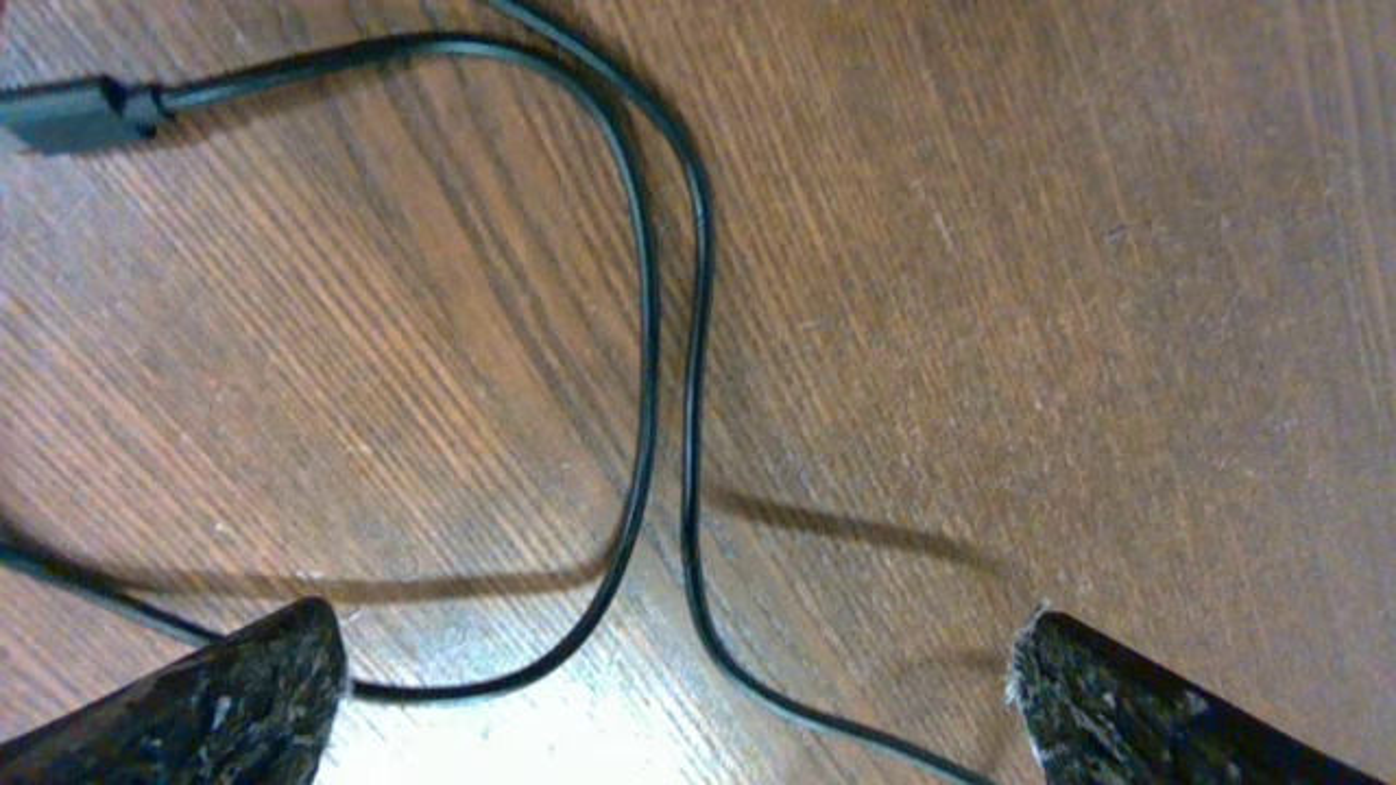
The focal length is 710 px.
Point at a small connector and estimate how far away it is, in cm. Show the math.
Location: (79, 116)
Edges: (77, 81), (87, 150)
Apparent size = sqrt((87 - 77)^2 + (150 - 81)^2) = 70 px
Physical size ≈ 1.0 cm
Depth = focal length * physical size / apparent size = 710 * 1.0 / 70 = 10.1 cm
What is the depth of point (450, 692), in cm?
14.6
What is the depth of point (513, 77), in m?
0.119
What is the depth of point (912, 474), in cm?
15.5
